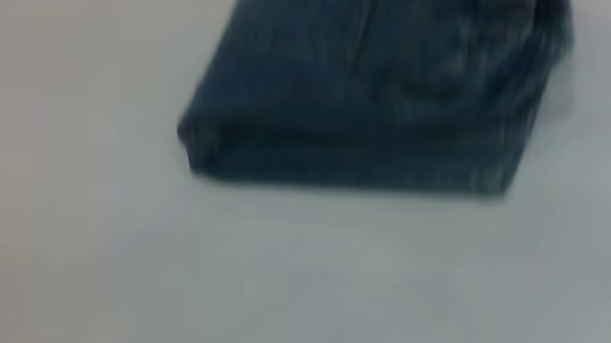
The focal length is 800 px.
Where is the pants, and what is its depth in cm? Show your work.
Position in the image: (371, 64)
Edges: (217, 49), (557, 69)
Size in the image = sqrt((557 - 217)^2 + (69 - 49)^2) = 341 px
True size: about 26.4 cm
Depth = focal length * true size / size in the image = 800 * 26.4 / 341 = 61.9 cm
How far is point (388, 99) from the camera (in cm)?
58.6
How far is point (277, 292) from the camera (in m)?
0.559
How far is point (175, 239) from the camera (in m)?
0.589
